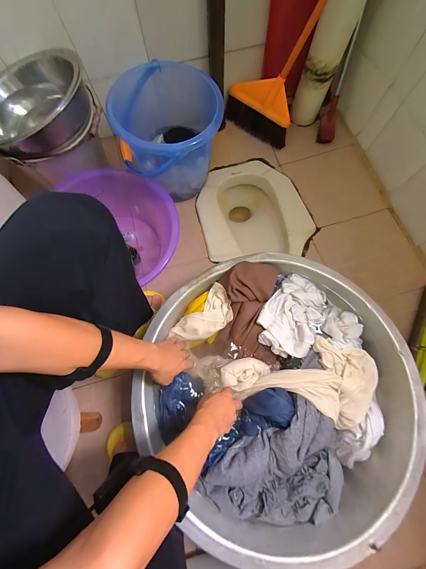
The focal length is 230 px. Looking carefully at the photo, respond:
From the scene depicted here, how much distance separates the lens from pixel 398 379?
546 mm

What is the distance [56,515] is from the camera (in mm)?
339

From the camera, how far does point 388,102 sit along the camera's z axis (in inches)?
29.08

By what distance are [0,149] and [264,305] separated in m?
0.77

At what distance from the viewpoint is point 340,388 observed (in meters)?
0.55

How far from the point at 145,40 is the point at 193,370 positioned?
101.8cm

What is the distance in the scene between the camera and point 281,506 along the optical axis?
0.48 metres

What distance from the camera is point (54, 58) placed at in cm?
62.2

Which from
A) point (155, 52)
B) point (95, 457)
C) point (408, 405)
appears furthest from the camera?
point (155, 52)

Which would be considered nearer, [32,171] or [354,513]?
[354,513]

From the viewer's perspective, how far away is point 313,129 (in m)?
0.94

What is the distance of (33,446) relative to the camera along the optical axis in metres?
0.37

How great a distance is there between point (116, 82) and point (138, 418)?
2.820 feet

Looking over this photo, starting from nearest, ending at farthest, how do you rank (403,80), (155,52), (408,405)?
1. (408,405)
2. (403,80)
3. (155,52)

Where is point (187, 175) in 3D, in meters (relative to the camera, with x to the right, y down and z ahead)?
(-0.084, -0.361, 0.772)

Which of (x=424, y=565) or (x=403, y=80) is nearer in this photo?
(x=424, y=565)

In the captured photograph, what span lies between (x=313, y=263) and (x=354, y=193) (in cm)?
42.3

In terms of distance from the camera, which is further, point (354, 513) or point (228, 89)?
point (228, 89)

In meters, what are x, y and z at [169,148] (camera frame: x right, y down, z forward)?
(-0.115, -0.355, 0.612)

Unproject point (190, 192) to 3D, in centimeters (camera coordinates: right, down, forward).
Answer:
(-8.1, -33.0, 84.0)

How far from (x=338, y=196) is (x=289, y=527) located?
955 mm

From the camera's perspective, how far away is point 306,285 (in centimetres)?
62.7

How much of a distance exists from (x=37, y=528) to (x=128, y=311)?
1.164 feet
